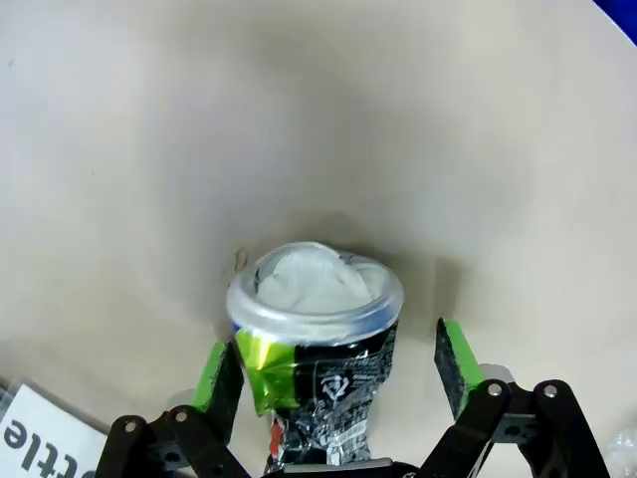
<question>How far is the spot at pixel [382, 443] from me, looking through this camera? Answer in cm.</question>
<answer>~17.8 centimetres</answer>
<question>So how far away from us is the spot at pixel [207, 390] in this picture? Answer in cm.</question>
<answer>~10.4 centimetres</answer>
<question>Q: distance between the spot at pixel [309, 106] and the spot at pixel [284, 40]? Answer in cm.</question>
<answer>~2.5 centimetres</answer>
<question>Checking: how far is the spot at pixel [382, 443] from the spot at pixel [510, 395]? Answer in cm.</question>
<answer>~11.2 centimetres</answer>
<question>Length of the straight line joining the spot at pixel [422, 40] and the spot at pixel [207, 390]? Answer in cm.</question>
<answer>~13.8 centimetres</answer>
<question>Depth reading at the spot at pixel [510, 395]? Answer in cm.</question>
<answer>~9.0 centimetres</answer>
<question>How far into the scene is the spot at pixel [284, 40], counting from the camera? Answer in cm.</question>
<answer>~10.9 centimetres</answer>
